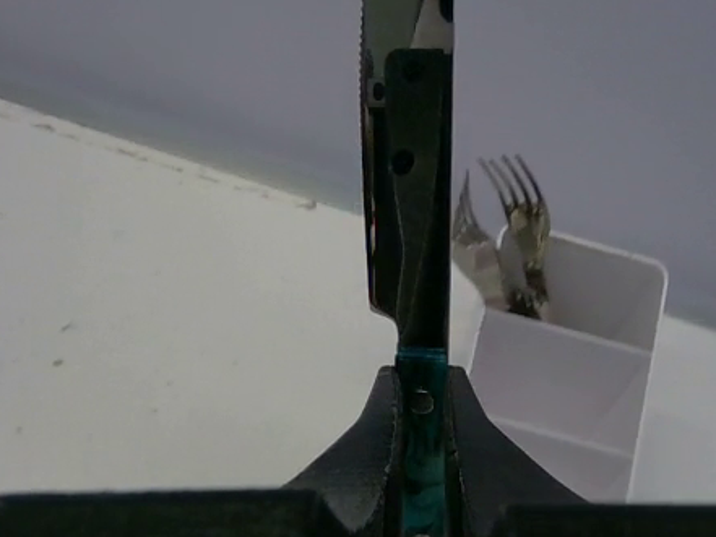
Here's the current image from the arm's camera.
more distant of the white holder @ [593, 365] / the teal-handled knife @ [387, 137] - the white holder
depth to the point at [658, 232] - 490 millimetres
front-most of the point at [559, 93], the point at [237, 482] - the point at [237, 482]
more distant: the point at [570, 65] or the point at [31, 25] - the point at [31, 25]
